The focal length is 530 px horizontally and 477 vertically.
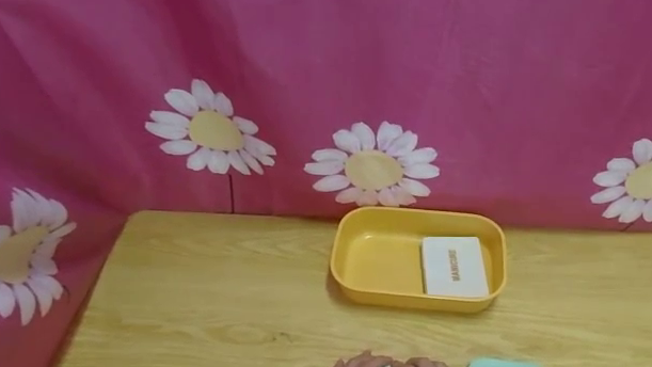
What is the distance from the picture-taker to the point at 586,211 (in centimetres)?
77.0

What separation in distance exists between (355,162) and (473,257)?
0.24 metres

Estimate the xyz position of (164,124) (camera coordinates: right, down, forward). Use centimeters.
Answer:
(-20.7, -8.4, 72.5)

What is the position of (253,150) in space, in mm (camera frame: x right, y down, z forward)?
(-98, -50, 753)

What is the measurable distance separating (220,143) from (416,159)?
27.9 centimetres

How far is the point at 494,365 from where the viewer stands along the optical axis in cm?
64.9

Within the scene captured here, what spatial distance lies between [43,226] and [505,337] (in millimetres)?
578

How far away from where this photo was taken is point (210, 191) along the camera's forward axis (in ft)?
2.84

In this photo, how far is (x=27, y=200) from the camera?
1.843ft

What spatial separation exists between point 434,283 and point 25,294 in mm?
485

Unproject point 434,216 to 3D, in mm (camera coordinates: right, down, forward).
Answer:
(160, 54, 770)

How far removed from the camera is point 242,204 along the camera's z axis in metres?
0.88

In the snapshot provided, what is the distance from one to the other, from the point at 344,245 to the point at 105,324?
13.70 inches

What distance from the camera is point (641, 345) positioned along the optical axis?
678 millimetres

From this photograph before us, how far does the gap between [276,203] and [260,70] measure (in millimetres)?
307

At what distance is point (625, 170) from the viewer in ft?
2.30

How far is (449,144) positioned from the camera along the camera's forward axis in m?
0.69

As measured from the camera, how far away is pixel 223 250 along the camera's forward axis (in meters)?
0.86
